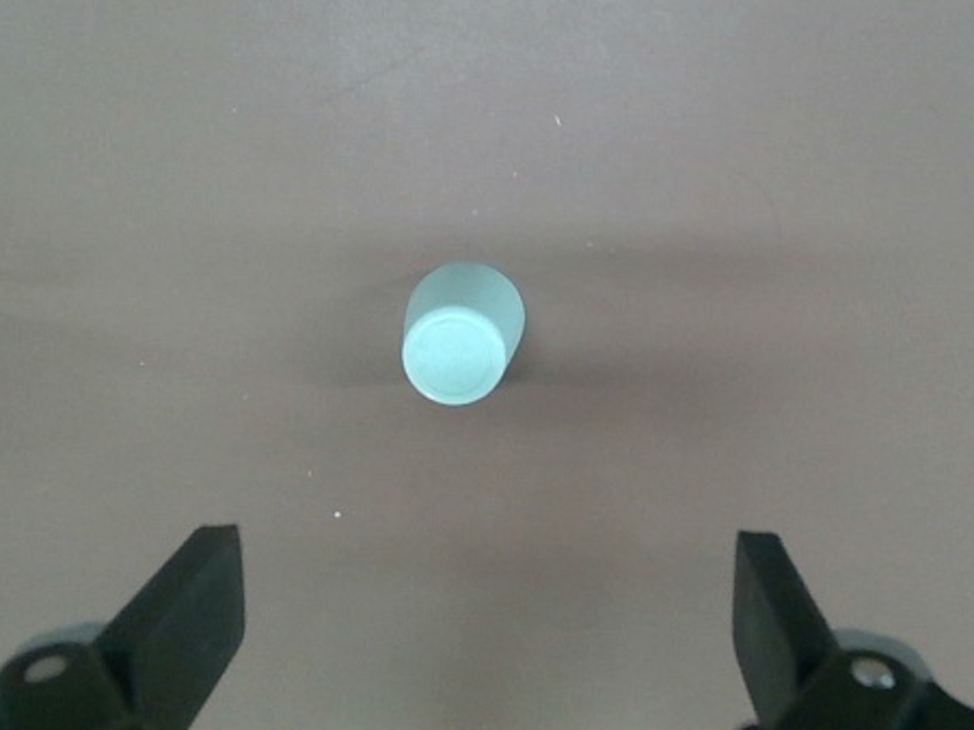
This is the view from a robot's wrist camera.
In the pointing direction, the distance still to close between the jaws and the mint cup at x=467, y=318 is 0.28 meters.
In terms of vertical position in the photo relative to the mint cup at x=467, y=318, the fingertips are further down.
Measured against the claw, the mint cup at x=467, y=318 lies left.
